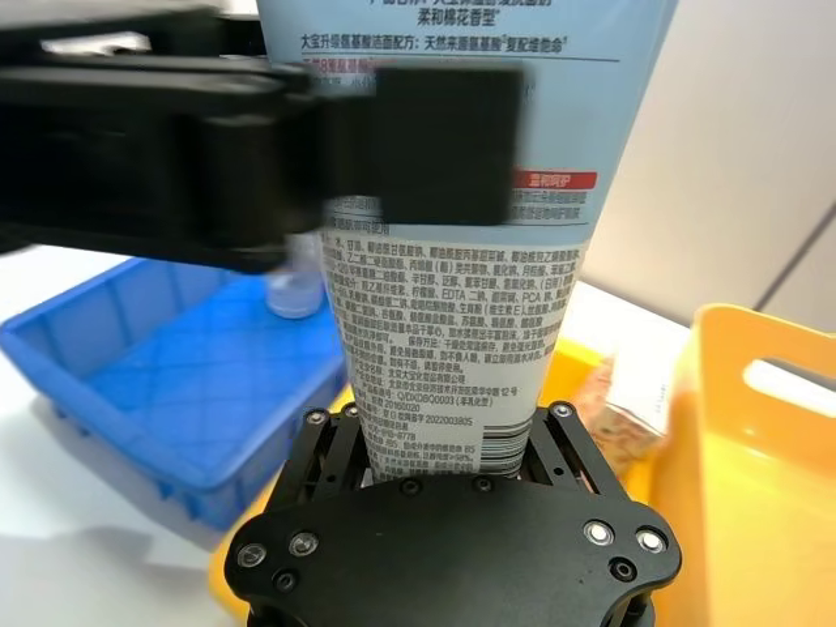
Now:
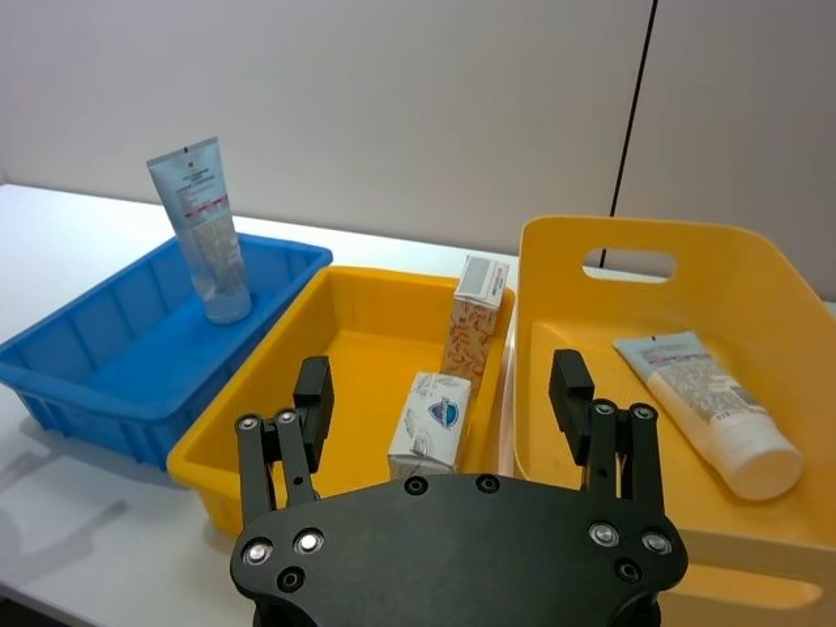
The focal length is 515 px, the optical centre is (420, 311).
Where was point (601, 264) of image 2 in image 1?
hidden
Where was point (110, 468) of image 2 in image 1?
[128, 494]
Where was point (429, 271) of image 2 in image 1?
hidden
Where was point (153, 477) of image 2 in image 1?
[179, 522]
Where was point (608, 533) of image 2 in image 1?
on the gripper
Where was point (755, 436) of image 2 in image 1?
out of view
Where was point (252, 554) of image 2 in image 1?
on the gripper
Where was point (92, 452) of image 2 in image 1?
[110, 465]
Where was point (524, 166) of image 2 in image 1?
[689, 210]
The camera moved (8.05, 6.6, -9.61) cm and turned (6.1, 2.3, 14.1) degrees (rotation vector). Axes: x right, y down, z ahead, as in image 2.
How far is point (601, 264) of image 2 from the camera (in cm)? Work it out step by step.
Match in image 1: hidden, so can't triangulate
Depth by eye ≈ 60.3 cm
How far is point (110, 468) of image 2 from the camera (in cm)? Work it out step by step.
Match in image 1: (128, 494)
Lens distortion: small
With the camera's turn undone = (128, 494) rotated by (-6.1, -2.3, -14.1) degrees = (149, 638)
Shift in y = 638 − 468 = 170 px
Pixels from centre = 638 − 311 = 327 px
Depth = (focal length × move down − pixels from centre × move ahead) ÷ shift = (515 × 6.6 − 327 × (-9.61)) ÷ 170 = (3399 − (-3142.47)) ÷ 170 = 6541.47 ÷ 170 = 38.5 cm
